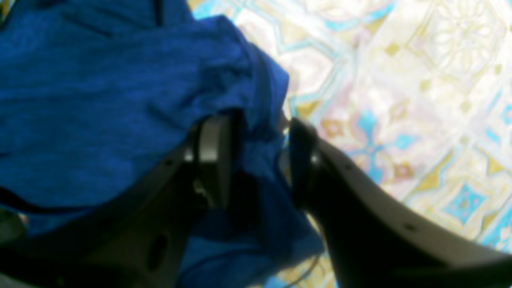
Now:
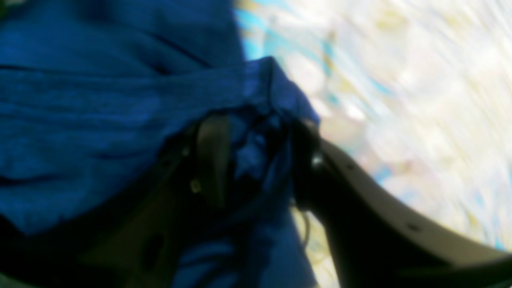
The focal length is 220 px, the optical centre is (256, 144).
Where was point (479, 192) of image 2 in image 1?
[500, 128]
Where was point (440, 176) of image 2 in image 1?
[442, 114]
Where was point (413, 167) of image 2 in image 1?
[406, 107]
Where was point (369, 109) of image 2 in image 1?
[338, 50]
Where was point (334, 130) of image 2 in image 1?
[307, 78]
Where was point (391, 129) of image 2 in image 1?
[368, 68]
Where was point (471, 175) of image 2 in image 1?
[481, 109]
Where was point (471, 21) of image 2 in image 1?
out of view
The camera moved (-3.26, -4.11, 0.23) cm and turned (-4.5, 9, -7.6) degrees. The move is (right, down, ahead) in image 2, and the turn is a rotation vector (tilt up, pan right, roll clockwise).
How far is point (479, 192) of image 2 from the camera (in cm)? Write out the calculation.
In image 1: (500, 128)
Lens distortion: small
Without the rotation = (500, 128) rotated by (4.5, -9, 7.6) degrees = (436, 140)
Shift in y = 140 - 192 = -52 px
Pixels from centre = 140 - 144 = -4 px
Depth = (focal length · move down - pixels from centre · move ahead) / shift = (220 · (-4.11) - (-4) · 0.23) / (-52) = (-904.2 - (-0.92)) / (-52) = -903.28 / (-52) = 17.4 cm
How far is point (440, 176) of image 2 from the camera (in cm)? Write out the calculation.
In image 1: (442, 114)
Lens distortion: small
Without the rotation = (442, 114) rotated by (4.5, -9, 7.6) degrees = (394, 121)
Shift in y = 121 - 176 = -55 px
Pixels from centre = 121 - 144 = -23 px
Depth = (focal length · move down - pixels from centre · move ahead) / shift = (220 · (-4.11) - (-23) · 0.23) / (-55) = (-904.2 - (-5.29)) / (-55) = -898.91 / (-55) = 16.3 cm
